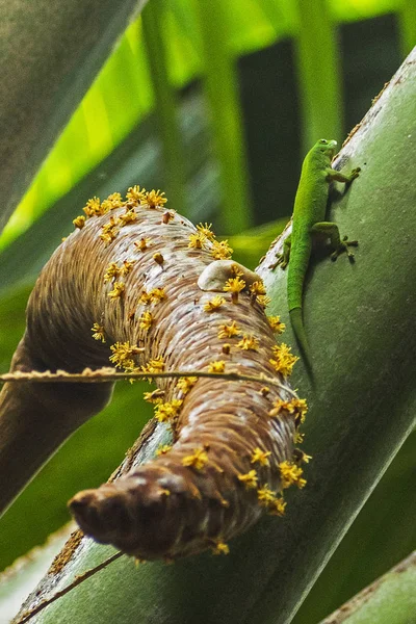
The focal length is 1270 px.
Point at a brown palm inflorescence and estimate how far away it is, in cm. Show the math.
Location: (174, 334)
Opposite edges: (114, 193), (227, 549)
Span in pixels = √((227 − 114)² + (549 − 193)²) = 374 px
Physical span ≈ 22.2 cm
Depth = focal length × physical span / span in pixels = 1270 × 22.2 / 374 = 75.4 cm
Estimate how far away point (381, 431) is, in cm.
87.0
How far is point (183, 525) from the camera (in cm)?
61.7
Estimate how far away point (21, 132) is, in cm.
115.8
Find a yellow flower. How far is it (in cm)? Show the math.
Location: (289, 408)
Opposite edges: (269, 411), (307, 408)
Span in pixels = √((307 − 269)² + (411 − 408)²) = 38 px
Physical span ≈ 2.1 cm
Depth = focal length × physical span / span in pixels = 1270 × 2.1 / 38 = 70.2 cm
